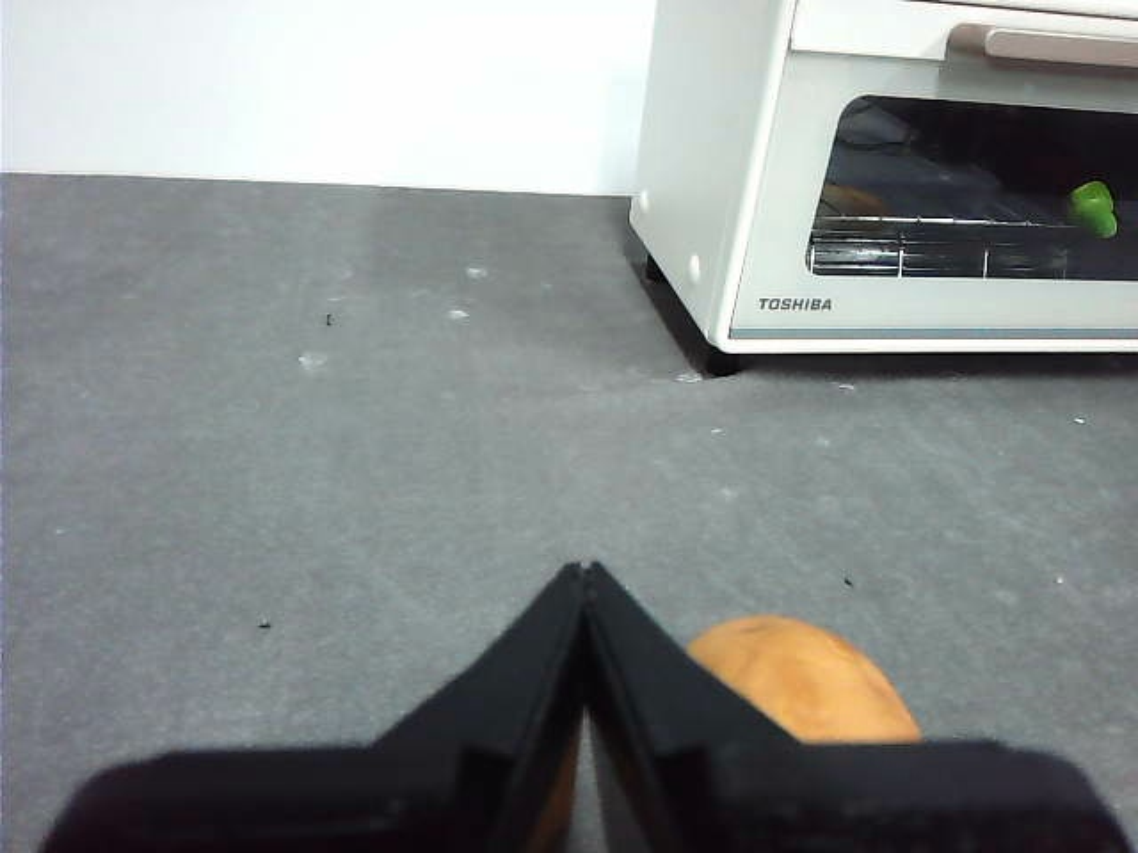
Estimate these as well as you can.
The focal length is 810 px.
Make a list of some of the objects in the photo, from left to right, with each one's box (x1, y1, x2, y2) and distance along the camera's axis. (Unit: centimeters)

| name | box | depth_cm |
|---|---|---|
| white toaster oven | [631, 0, 1138, 355] | 38.5 |
| orange round object | [688, 615, 921, 743] | 16.7 |
| green pepper | [1069, 179, 1118, 238] | 42.5 |

